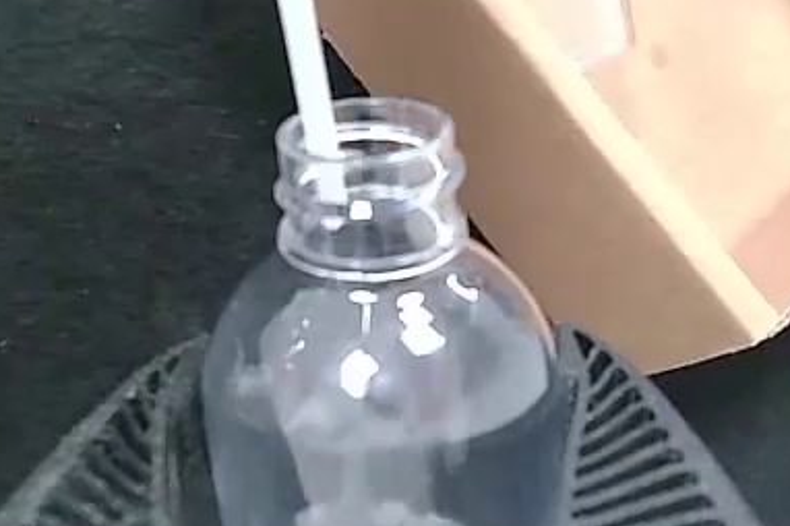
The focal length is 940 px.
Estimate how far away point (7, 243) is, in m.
0.18
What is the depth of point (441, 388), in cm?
10.5
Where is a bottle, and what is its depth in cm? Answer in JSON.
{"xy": [383, 390], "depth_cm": 10.4}
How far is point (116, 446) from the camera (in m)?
0.11
